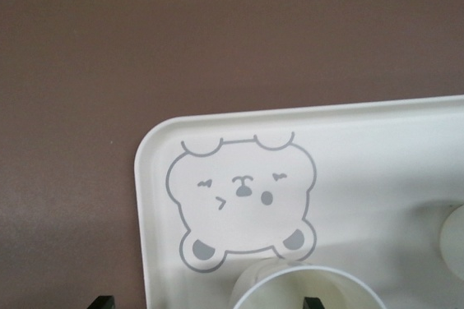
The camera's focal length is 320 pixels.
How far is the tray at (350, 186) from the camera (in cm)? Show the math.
True size ≈ 20.7 cm
Opposite edges: (142, 246), (438, 238)
Apparent size = √((438 − 142)² + (246 − 238)²) = 296 px
Depth = focal length × true size / apparent size = 320 × 20.7 / 296 = 22.4 cm
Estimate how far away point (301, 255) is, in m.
0.220
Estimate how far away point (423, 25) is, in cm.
23.5
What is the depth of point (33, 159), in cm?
21.6
